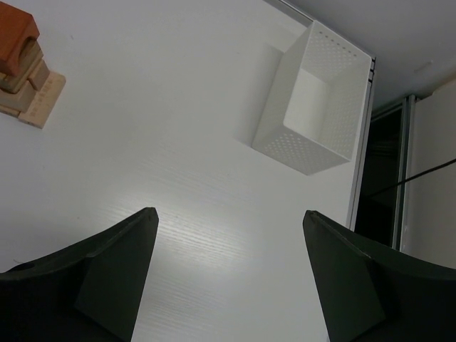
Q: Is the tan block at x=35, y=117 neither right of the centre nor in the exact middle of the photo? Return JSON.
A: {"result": "yes"}
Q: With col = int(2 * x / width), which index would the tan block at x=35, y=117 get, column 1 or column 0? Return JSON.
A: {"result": "column 0"}
